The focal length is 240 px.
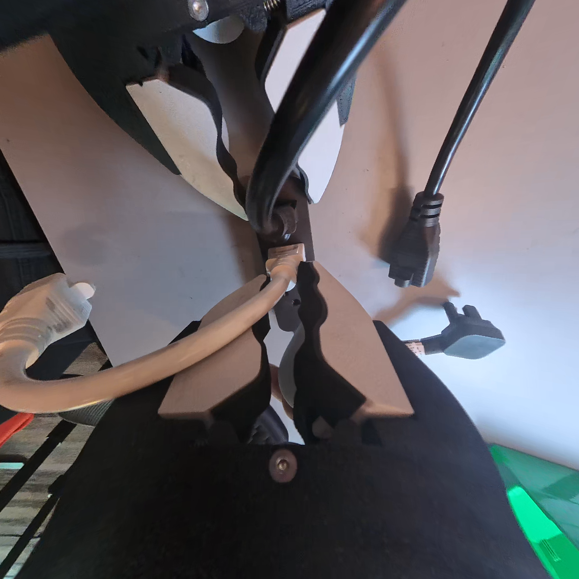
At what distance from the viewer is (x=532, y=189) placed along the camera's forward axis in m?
0.172

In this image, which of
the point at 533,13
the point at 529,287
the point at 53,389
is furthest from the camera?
the point at 529,287

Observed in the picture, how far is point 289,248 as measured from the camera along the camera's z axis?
0.161 meters

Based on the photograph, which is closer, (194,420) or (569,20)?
(194,420)

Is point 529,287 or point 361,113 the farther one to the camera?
point 529,287

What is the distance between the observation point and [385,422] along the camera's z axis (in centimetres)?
6.2

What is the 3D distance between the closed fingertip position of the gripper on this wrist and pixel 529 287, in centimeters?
21.5

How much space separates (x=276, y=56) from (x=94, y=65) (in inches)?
2.44

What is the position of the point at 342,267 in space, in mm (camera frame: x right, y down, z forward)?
(45, -18, 205)

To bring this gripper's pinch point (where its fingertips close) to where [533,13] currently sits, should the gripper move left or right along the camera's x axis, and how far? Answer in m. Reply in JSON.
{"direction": "right", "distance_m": 0.135}

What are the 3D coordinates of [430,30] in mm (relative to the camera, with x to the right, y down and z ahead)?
(80, -146, 137)

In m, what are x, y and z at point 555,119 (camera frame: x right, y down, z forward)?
(0.168, -0.108, 0.154)

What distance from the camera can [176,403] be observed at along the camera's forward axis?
66 millimetres

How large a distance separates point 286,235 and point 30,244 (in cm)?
21.5

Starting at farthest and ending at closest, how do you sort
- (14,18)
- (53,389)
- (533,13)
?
(533,13) > (53,389) > (14,18)

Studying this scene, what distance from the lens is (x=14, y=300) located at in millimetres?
115

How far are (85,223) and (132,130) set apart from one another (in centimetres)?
13.4

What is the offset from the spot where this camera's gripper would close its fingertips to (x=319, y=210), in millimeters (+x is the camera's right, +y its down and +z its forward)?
(25, -54, 39)

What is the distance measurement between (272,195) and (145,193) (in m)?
0.164

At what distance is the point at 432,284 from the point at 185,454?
21.7cm

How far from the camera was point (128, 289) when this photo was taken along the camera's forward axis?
0.221 metres

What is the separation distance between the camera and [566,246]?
189 mm

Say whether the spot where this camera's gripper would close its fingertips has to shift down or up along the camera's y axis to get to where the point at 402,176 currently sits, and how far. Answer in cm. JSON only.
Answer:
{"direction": "up", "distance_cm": 7.4}

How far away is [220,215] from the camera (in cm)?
18.9

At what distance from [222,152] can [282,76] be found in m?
0.045

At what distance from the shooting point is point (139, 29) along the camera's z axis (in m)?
0.075
